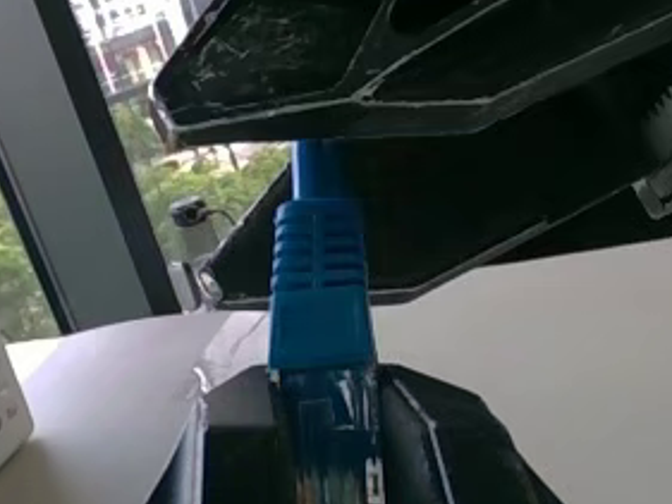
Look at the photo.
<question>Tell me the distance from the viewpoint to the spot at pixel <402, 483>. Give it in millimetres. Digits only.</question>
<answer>81</answer>
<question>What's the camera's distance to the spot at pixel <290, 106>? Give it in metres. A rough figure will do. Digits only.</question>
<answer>0.09</answer>
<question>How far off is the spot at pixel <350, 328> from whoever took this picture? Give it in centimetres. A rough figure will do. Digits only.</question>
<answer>10</answer>
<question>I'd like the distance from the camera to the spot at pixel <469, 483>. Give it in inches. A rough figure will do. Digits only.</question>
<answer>3</answer>
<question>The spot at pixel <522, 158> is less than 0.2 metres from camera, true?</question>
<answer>Yes.</answer>
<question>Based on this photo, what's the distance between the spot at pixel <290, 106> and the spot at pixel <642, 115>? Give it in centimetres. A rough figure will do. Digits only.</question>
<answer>6</answer>
